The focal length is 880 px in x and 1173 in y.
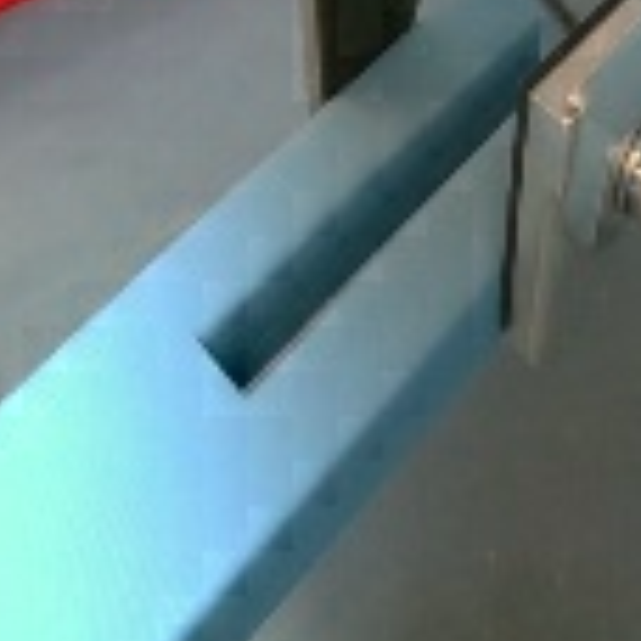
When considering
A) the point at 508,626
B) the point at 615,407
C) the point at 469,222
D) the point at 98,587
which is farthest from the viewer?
the point at 615,407

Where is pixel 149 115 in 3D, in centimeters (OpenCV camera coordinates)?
(-5.7, -5.1, 30.4)

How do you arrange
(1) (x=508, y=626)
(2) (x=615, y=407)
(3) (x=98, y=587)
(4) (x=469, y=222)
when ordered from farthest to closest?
(2) (x=615, y=407) > (1) (x=508, y=626) > (4) (x=469, y=222) > (3) (x=98, y=587)

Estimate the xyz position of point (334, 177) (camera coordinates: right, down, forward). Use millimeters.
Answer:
(3, -17, 145)

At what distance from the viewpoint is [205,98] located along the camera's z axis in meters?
0.307

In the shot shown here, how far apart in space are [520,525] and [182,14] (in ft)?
0.629

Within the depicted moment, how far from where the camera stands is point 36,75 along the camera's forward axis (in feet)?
1.043

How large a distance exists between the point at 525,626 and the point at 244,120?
0.159m

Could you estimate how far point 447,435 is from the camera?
236 millimetres

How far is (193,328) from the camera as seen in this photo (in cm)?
13.2

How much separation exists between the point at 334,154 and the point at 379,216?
0.011 metres

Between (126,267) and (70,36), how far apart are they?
0.089 metres

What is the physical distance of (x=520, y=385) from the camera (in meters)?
0.243

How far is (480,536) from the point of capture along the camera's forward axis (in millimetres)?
222

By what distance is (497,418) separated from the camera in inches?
9.36

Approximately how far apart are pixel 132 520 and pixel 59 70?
0.226 m

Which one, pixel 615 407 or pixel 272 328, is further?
pixel 615 407

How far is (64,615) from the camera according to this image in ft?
0.373

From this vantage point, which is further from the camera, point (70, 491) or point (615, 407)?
point (615, 407)

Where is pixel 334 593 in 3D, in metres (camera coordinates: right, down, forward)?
(0.004, 0.051, 0.218)

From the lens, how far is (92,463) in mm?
123

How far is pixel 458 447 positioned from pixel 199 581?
130mm
